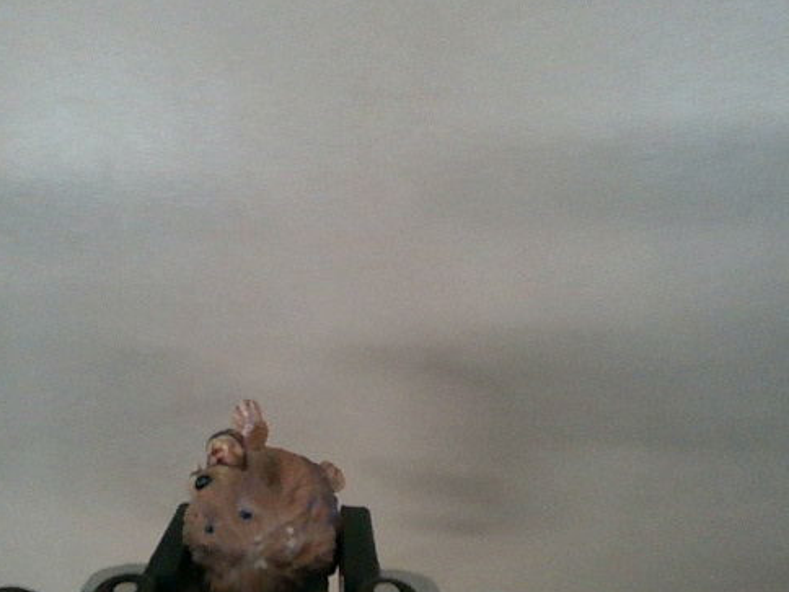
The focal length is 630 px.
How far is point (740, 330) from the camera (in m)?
0.240
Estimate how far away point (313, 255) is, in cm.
25.8
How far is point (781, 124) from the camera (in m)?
0.221
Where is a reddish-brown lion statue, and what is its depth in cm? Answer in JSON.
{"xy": [261, 530], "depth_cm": 11.9}
